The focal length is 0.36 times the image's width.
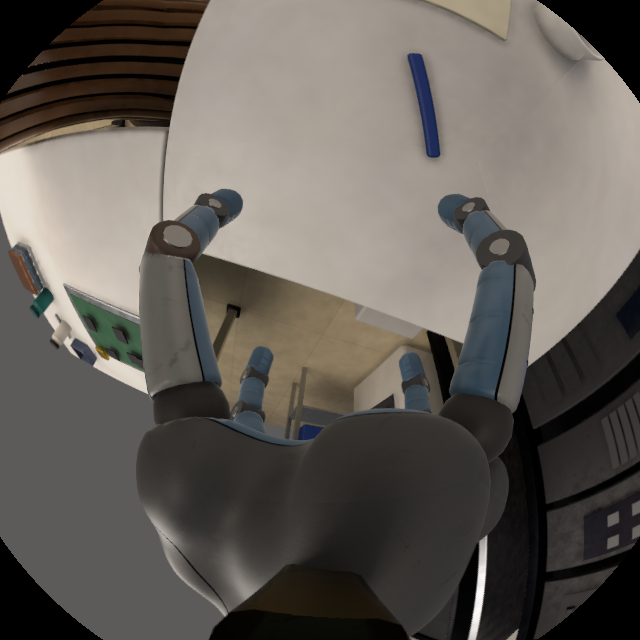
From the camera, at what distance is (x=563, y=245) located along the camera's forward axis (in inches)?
9.76

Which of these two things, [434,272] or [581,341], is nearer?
[434,272]

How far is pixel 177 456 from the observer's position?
3.5 centimetres

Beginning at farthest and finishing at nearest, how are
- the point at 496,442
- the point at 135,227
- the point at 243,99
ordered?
the point at 135,227 → the point at 243,99 → the point at 496,442

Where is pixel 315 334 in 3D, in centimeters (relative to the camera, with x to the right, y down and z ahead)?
(-3.2, 10.2, 163.7)

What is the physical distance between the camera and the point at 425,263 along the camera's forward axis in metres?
0.334

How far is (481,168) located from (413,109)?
0.119m

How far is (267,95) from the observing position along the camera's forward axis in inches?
6.94

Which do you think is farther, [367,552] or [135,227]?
[135,227]

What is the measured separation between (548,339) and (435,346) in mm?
979

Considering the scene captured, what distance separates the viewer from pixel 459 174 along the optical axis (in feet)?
0.737

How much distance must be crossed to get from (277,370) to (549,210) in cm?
208.4

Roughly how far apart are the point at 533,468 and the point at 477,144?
59.44 inches

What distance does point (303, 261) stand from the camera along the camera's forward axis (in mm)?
353

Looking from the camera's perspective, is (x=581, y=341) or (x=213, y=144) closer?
(x=213, y=144)

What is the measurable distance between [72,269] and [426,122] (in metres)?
0.838

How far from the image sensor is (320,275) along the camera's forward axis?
0.370m

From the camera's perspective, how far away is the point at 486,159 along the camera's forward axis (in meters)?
0.199

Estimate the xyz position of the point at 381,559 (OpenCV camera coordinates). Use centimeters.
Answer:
(0.8, 3.1, 1.8)

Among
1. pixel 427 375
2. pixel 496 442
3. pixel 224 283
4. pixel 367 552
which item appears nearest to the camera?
pixel 367 552

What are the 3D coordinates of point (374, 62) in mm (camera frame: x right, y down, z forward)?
(60, -285, 138)

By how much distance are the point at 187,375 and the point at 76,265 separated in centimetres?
70.7

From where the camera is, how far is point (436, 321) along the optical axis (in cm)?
42.4
